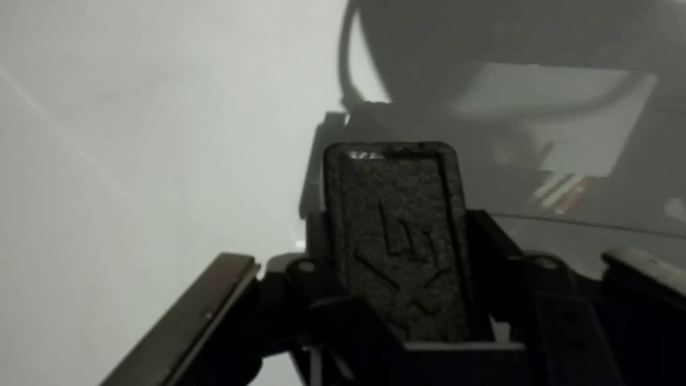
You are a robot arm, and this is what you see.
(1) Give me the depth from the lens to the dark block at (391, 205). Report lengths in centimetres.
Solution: about 16.0 cm
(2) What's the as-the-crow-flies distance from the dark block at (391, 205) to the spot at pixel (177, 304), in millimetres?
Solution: about 81 mm
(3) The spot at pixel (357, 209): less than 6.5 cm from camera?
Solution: no
